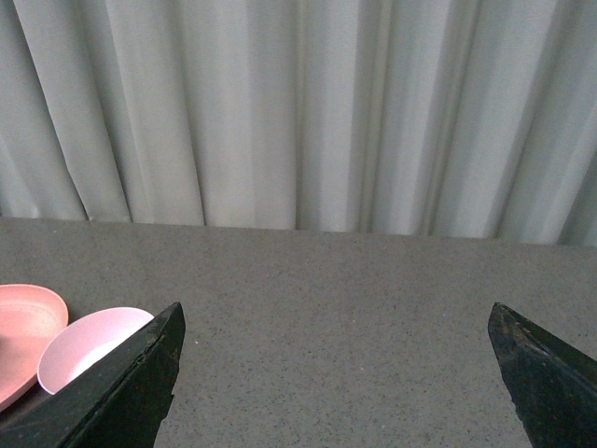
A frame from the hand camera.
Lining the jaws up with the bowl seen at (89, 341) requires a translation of 0.255 m left and 0.261 m down.
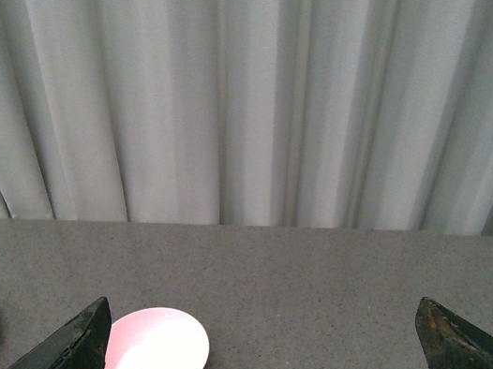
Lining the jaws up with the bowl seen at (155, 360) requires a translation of 0.092 m left and 0.293 m down.
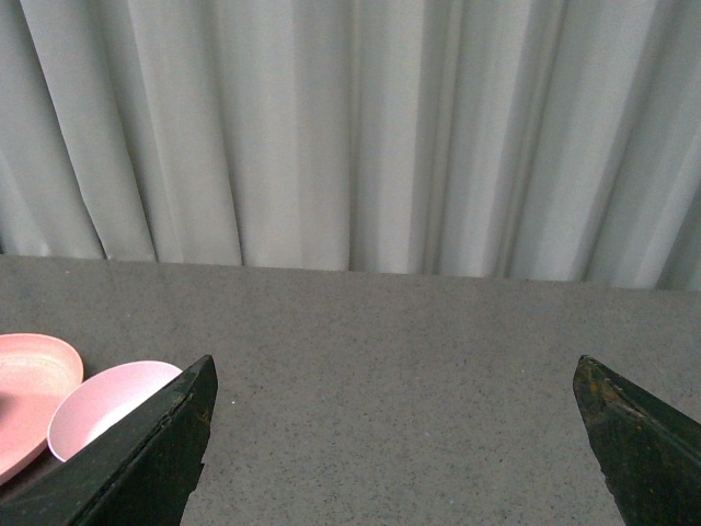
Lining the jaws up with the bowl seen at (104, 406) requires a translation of 0.255 m left and 0.266 m down.
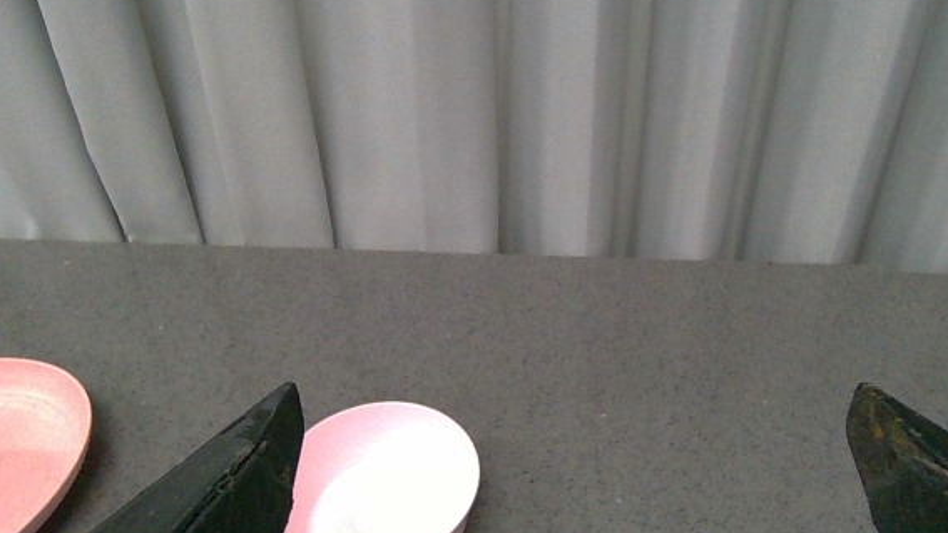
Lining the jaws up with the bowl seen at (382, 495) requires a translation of 0.092 m left and 0.293 m down.
